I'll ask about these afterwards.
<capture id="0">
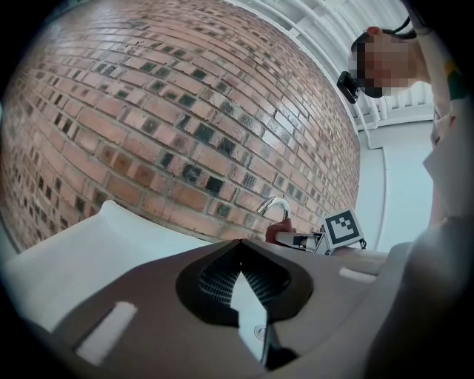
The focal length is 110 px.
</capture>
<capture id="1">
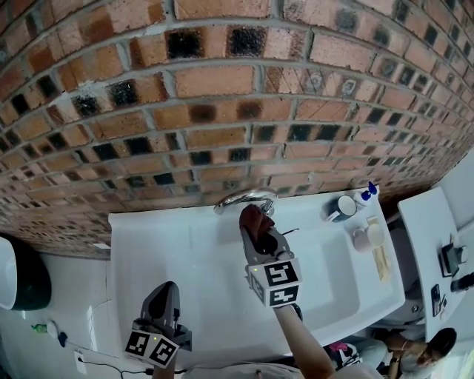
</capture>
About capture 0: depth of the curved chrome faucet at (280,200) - 31.1 cm
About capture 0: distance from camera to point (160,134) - 25.2 cm
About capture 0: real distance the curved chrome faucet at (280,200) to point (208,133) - 28.9 cm
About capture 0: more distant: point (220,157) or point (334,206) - point (334,206)
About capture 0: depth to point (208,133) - 30.4 cm
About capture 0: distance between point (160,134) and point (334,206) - 105.3 cm
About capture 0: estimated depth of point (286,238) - 23.6 cm
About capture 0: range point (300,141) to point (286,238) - 44.8 cm
